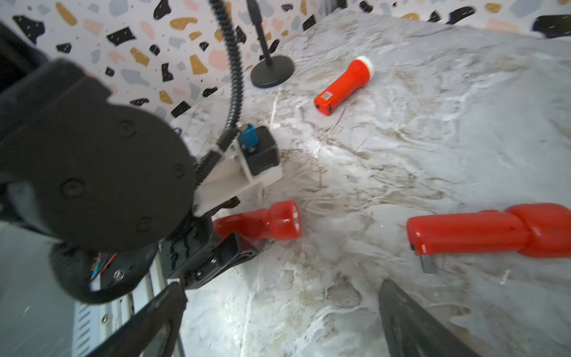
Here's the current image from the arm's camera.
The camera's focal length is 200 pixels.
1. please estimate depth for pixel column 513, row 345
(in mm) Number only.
167
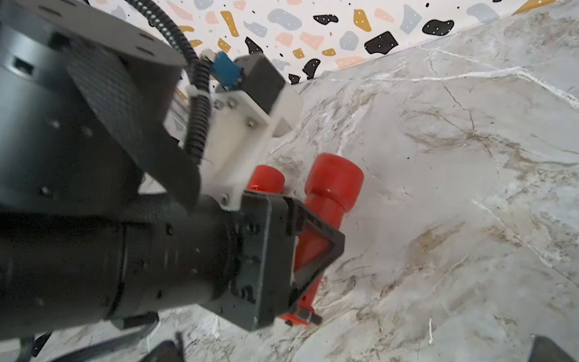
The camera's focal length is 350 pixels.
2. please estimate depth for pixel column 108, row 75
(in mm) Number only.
120
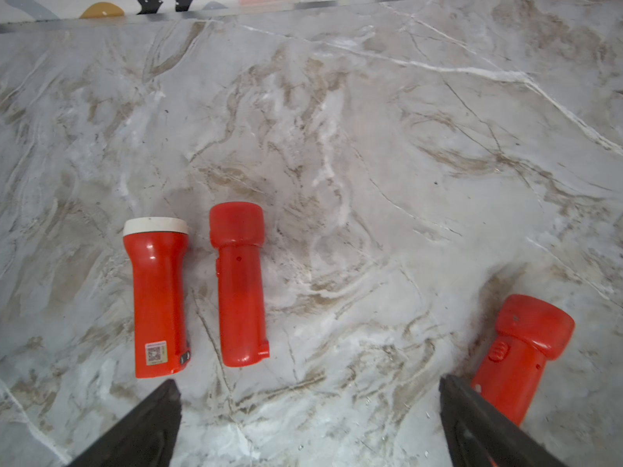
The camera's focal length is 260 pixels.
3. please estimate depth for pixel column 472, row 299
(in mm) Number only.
239
